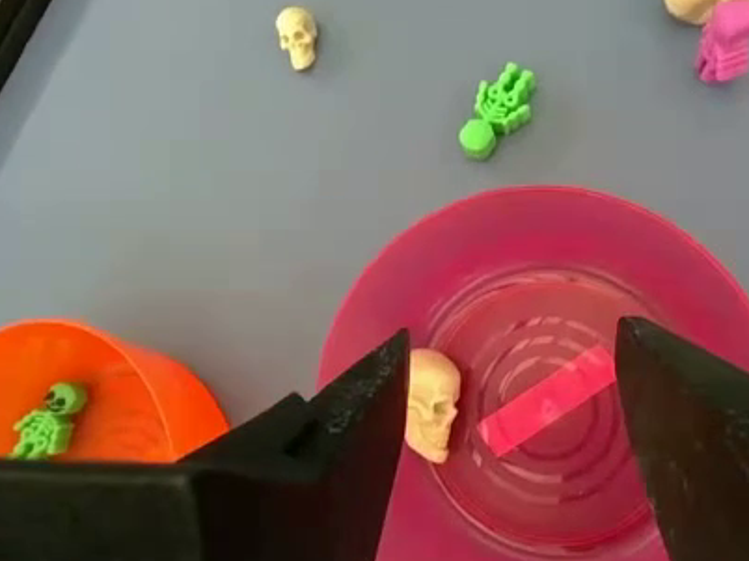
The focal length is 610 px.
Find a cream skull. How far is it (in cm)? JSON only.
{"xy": [435, 379], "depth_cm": 18.5}
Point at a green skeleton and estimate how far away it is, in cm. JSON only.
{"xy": [47, 425], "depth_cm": 22.4}
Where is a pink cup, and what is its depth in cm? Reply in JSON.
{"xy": [509, 280], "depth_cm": 20.0}
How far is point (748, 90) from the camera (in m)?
0.20
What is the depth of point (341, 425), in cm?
6.7
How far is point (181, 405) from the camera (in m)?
0.19
